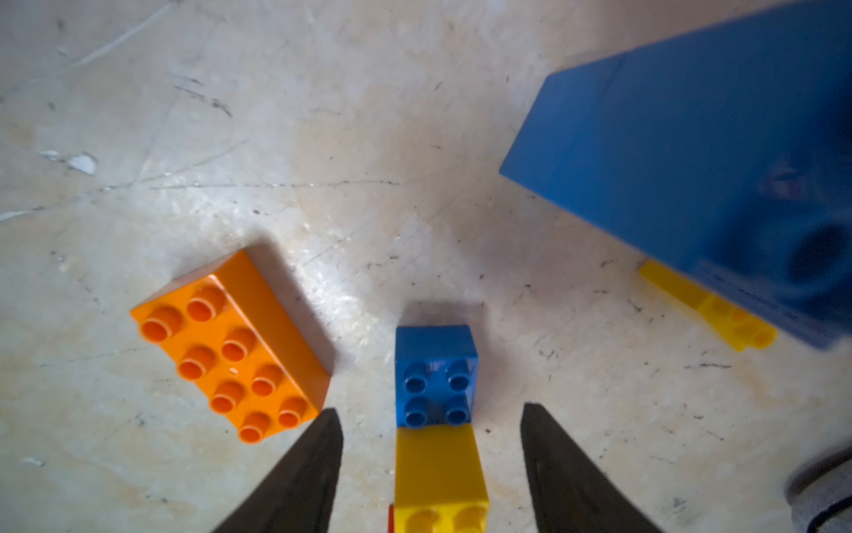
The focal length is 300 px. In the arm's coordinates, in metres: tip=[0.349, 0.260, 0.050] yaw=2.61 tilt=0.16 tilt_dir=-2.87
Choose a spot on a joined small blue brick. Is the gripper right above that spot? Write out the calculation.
Joined small blue brick: pixel (435, 373)
Going straight down, the gripper lands at: (425, 386)
Gap right in the image ≈ 0.003 m
Gap up in the image ≈ 0.004 m
Image right, in the arm's axes = (cos(yaw), sin(yaw)) = (cos(2.61), sin(2.61)) = (-0.862, 0.507)
Image up, in the arm's axes = (-sin(yaw), cos(yaw)) = (-0.507, -0.862)
Move = gap right × image right + gap up × image up = 0.003 × (-0.862, 0.507) + 0.004 × (-0.507, -0.862) = (-0.005, -0.002) m
Goal = tip + move = (0.349, 0.260) + (-0.005, -0.002) = (0.344, 0.258) m
Distance to move = √((-0.005)² + (-0.002)²) = 0.005 m
Lined up (within 0.02 m)? 0.005 < 0.02, so yes
